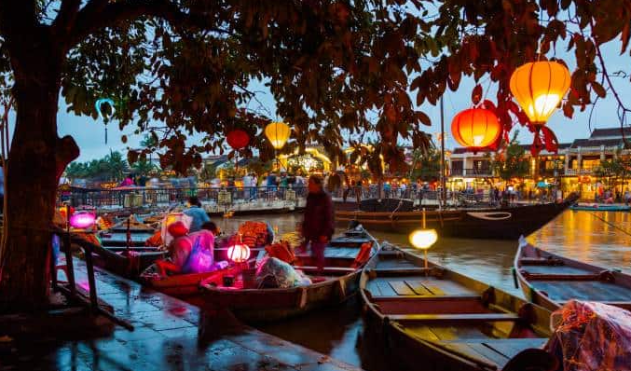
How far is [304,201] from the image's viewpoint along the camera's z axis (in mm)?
36875

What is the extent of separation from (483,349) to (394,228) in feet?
61.3

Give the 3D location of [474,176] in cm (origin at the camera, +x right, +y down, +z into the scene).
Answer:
(2022, -110, 6203)

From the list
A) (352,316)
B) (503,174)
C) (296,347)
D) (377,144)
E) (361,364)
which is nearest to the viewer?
(377,144)

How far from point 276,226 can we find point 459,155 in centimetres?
4358

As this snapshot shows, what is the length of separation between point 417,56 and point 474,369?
2699mm

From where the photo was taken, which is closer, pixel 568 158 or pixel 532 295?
pixel 532 295

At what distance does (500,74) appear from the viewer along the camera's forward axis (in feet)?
13.2

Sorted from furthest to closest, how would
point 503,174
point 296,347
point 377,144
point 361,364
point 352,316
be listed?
point 503,174 → point 352,316 → point 361,364 → point 296,347 → point 377,144

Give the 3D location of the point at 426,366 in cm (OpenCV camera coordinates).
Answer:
(113, 185, 490)

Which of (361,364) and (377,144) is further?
(361,364)

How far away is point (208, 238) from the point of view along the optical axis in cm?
902

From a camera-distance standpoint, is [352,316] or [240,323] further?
[352,316]

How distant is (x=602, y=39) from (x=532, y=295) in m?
5.43

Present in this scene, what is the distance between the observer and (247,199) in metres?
34.7

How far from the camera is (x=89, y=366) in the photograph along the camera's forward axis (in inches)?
160

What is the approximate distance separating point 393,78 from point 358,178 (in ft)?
6.69

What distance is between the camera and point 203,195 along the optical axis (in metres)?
33.4

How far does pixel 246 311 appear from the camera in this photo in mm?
7486

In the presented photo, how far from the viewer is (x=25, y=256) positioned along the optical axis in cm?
481

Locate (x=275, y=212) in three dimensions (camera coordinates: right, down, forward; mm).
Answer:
(-2912, 1998, 34859)

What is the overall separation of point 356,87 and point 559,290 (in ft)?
15.9

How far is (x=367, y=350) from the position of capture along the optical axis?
281 inches
